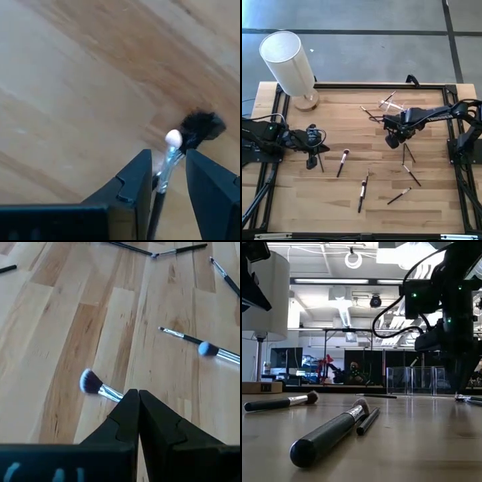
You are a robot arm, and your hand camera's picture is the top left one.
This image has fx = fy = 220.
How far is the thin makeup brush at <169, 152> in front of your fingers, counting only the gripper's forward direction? 2.4 centimeters in the pointing direction.
